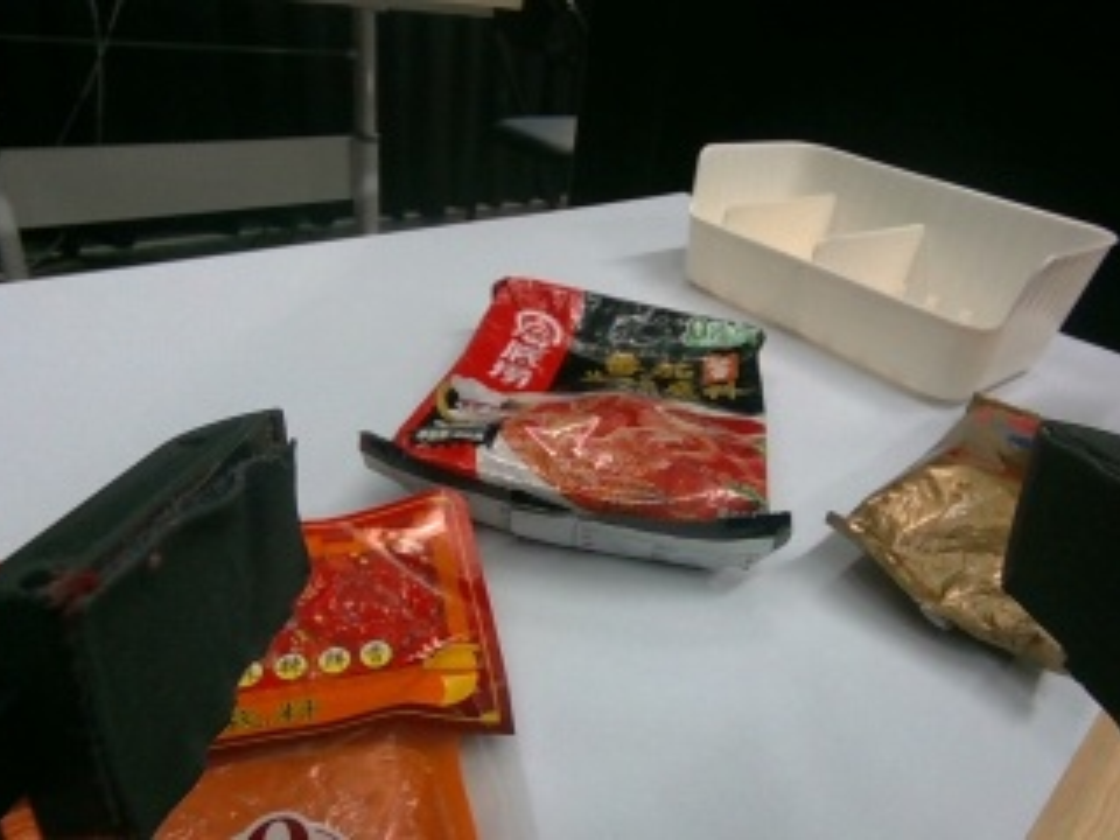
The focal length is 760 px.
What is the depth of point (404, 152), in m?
2.495
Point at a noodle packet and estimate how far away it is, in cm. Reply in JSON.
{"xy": [589, 425], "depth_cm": 28.8}
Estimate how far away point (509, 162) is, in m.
2.745
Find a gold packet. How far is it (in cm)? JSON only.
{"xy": [929, 526], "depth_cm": 28.0}
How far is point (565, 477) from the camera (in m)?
0.262
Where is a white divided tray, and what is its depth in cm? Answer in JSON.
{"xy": [922, 274], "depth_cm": 53.2}
